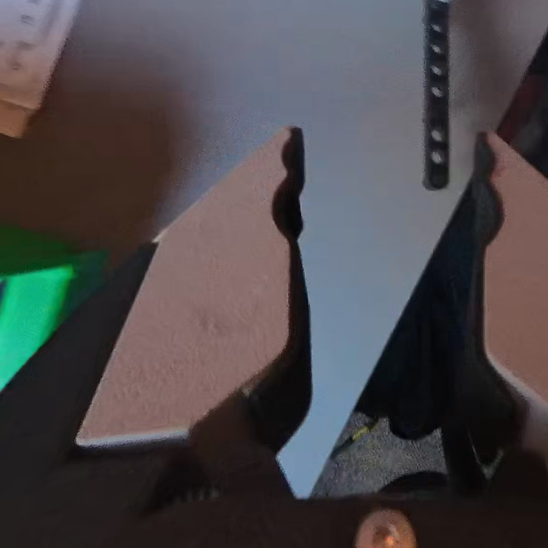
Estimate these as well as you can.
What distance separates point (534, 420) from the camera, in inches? About 2.5 in.
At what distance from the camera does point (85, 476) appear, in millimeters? Looks like 70 mm.
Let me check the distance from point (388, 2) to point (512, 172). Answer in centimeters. Somewhere around 12.0 cm.
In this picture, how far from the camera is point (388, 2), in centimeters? 18.4 cm or so.
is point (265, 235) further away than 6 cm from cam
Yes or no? Yes.
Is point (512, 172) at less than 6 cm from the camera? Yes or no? No.
